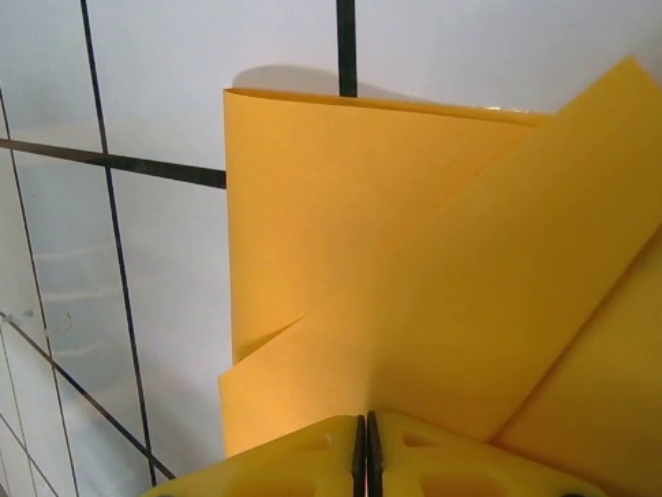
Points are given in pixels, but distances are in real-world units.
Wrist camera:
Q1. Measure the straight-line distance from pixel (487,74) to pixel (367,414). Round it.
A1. Measured in 3D, the distance from pixel (487,74) to pixel (367,414) is 6cm.

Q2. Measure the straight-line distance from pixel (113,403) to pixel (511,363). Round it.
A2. Measured in 3D, the distance from pixel (113,403) to pixel (511,363) is 17cm.

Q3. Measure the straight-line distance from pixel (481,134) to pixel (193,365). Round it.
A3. Measured in 3D, the distance from pixel (481,134) to pixel (193,365) is 11cm.

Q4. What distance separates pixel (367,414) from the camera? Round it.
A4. Looking through the camera, pixel (367,414) is about 9cm away.

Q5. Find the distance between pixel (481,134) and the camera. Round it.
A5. The depth of pixel (481,134) is 7cm.

